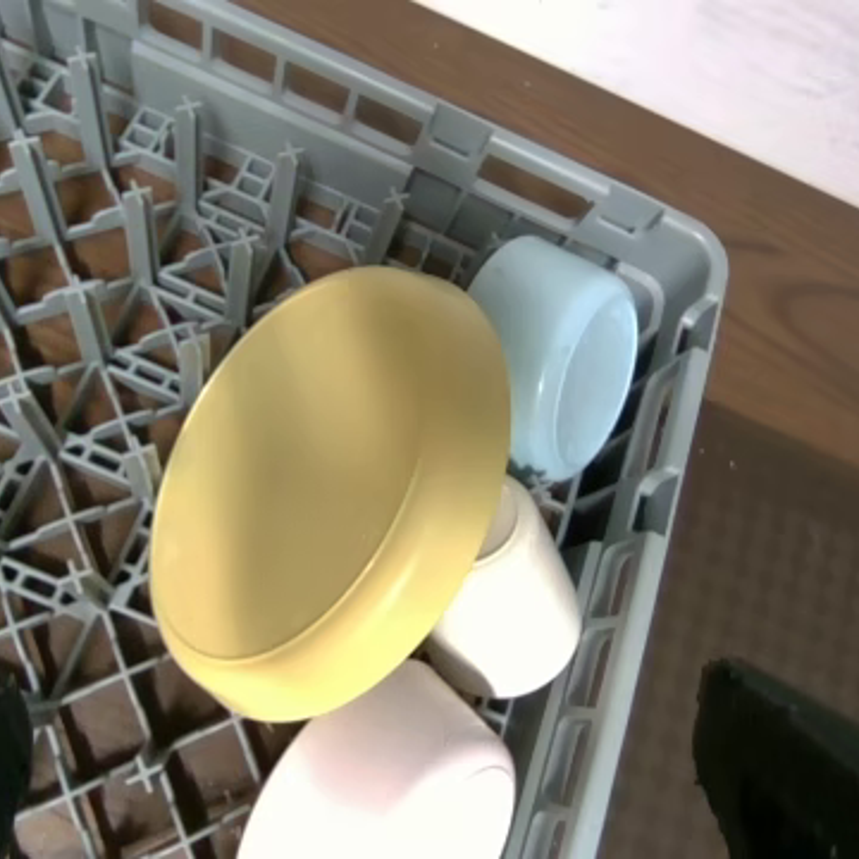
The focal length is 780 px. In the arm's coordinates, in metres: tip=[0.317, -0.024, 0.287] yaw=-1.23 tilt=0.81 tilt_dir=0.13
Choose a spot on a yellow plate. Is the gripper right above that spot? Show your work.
Yellow plate: at (330, 492)
Where the gripper would land: (231, 698)
Error right in the picture ≈ 0.027 m
Error up in the picture ≈ 0.067 m
Picture right, in the arm's axes = (cos(yaw), sin(yaw)) = (cos(-1.23), sin(-1.23)) = (0.334, -0.942)
Picture up, in the arm's axes = (-sin(yaw), cos(yaw)) = (0.942, 0.334)
Move = error right × picture right + error up × picture up = 0.027 × (0.334, -0.942) + 0.067 × (0.942, 0.334) = (0.072, -0.003) m
Target = tip + move = (0.317, -0.024) + (0.072, -0.003) = (0.389, -0.027) m
Distance to move = √(0.072² + (-0.003)²) = 0.072 m
Lined up (within 0.02 m)? 0.072 ≥ 0.02, so no
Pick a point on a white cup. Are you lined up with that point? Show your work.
White cup: at (509, 623)
Where the gripper would land: (231, 698)
Error right in the picture ≈ 0.111 m
Error up in the picture ≈ 0.030 m
Picture right, in the arm's axes = (cos(yaw), sin(yaw)) = (cos(-1.23), sin(-1.23)) = (0.334, -0.942)
Picture up, in the arm's axes = (-sin(yaw), cos(yaw)) = (0.942, 0.334)
Move = error right × picture right + error up × picture up = 0.111 × (0.334, -0.942) + 0.030 × (0.942, 0.334) = (0.065, -0.095) m
Target = tip + move = (0.317, -0.024) + (0.065, -0.095) = (0.382, -0.119) m
Distance to move = √(0.065² + (-0.095)²) = 0.115 m
Lined up (within 0.02 m)? 0.115 ≥ 0.02, so no
